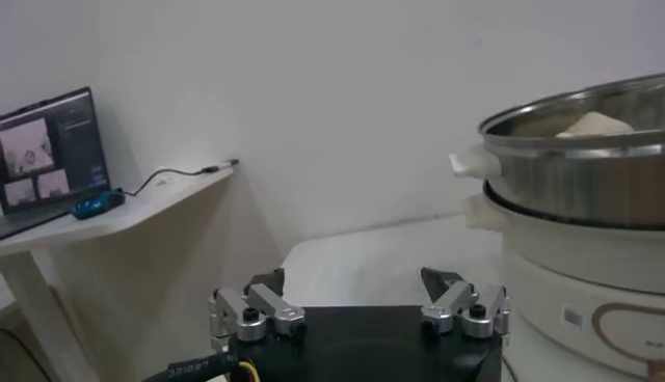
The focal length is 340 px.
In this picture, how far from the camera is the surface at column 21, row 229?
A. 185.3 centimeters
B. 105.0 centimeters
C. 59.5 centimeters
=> C
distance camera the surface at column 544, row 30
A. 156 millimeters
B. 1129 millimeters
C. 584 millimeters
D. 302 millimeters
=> C
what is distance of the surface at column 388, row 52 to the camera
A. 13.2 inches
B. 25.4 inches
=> B
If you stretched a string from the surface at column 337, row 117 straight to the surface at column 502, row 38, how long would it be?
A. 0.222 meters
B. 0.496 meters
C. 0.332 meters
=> C
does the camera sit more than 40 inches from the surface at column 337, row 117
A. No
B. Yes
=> A
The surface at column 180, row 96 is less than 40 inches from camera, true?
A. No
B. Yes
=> B
